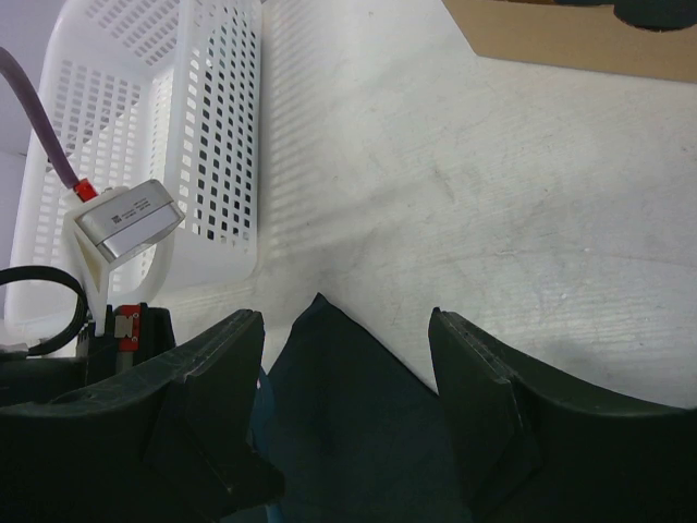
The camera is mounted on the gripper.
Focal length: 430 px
The camera sees the point at (430, 40) at a depth of 287 mm.
As the crow flies, the point at (430, 40) to the point at (504, 76) is 66 mm.
Comparing the point at (208, 146) and the point at (456, 319), the more distant object is the point at (208, 146).
The estimated depth of the point at (662, 122) from the camera is 197 mm.
From where the picture was taken, the point at (616, 184) is about 204 mm away.
From where the picture was taken, the point at (504, 76) is about 249 mm away.
